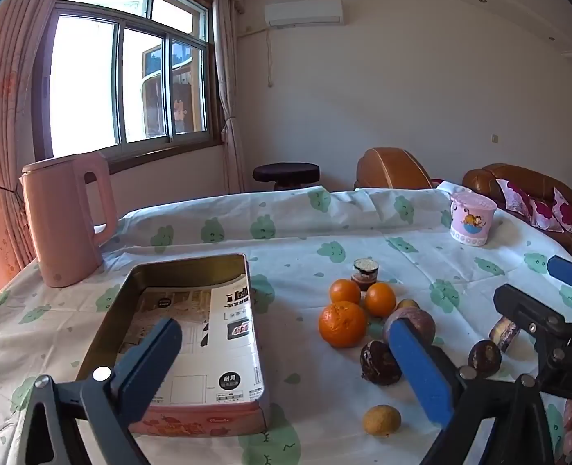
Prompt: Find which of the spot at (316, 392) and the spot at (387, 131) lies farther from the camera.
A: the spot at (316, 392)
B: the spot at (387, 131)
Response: B

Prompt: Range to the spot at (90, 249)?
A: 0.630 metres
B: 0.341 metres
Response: B

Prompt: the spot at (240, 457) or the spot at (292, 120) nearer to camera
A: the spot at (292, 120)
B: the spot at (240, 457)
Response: B

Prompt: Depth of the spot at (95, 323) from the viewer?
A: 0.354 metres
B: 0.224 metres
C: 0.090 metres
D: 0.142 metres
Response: B

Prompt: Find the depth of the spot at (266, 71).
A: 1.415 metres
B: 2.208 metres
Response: B

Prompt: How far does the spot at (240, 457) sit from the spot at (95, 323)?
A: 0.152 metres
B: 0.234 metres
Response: B

